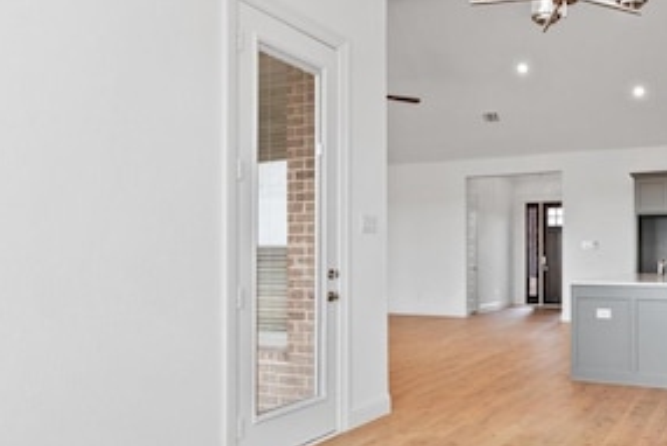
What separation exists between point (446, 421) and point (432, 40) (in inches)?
231

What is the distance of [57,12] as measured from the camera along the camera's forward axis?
2.67 m

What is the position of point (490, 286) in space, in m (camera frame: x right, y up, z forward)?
(3.10, -1.23, 12.44)

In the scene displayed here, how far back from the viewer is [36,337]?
2.54 m

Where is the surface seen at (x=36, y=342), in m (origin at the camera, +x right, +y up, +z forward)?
(-0.99, -0.42, 2.53)

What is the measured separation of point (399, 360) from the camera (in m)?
6.88

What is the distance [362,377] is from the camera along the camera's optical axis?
165 inches

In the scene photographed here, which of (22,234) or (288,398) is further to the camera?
(288,398)

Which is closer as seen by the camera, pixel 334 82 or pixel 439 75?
pixel 334 82

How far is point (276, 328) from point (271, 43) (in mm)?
1482

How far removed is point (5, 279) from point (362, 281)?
218 cm

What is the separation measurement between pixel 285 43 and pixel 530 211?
35.1ft

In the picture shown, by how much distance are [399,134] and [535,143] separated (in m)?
2.21

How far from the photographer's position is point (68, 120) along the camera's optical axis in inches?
105

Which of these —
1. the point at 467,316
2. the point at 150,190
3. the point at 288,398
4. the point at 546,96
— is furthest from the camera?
the point at 467,316

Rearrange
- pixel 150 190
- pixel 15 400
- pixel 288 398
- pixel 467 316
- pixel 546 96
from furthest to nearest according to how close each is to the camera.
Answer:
pixel 467 316 > pixel 546 96 > pixel 288 398 > pixel 150 190 > pixel 15 400

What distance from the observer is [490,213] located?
41.1 feet

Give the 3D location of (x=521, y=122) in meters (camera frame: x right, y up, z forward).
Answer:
(2.87, 1.51, 9.73)

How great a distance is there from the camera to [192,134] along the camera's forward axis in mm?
3150

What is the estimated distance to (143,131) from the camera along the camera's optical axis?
2940mm

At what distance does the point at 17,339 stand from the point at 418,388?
345cm

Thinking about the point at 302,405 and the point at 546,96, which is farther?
the point at 546,96

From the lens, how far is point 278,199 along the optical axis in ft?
12.0
